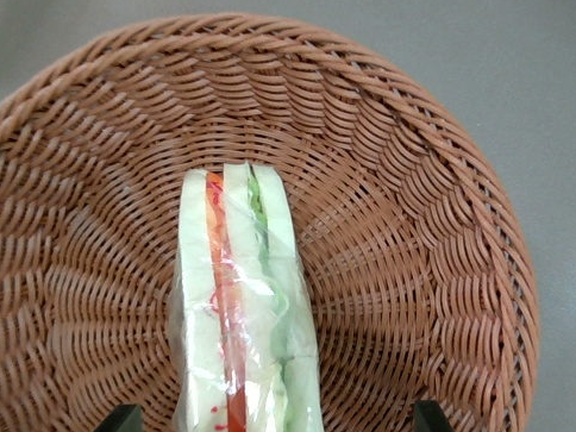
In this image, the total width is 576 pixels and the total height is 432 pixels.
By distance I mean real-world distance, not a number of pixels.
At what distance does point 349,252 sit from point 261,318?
0.09 metres

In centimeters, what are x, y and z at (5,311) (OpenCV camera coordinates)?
(-15.2, 5.1, 25.2)

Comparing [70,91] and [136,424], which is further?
[70,91]

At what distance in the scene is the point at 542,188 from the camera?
0.25 meters

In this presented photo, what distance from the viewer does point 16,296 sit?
0.26 metres

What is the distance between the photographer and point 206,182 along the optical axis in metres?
0.22

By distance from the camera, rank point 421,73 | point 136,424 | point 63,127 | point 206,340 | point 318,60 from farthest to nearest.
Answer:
point 421,73, point 63,127, point 318,60, point 206,340, point 136,424

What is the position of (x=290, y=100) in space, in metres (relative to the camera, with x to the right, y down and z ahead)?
(0.002, -0.059, 0.239)

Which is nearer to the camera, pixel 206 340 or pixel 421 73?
pixel 206 340

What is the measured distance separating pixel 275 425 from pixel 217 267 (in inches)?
2.61

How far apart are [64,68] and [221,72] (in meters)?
0.07

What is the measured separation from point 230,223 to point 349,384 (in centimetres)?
11.5

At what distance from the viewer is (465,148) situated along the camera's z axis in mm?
201

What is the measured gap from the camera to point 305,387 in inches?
6.04

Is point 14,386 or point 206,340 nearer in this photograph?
point 206,340

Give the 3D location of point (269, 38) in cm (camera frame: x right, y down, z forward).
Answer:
(-0.8, -7.9, 21.1)

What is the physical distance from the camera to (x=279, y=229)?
20.6cm

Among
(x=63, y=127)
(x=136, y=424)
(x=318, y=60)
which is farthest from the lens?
(x=63, y=127)

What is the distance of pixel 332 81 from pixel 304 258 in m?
0.09

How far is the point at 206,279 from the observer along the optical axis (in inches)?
7.09

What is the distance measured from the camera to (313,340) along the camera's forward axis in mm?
171

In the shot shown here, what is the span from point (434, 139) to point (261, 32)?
9.2 cm

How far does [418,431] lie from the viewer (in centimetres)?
13.5
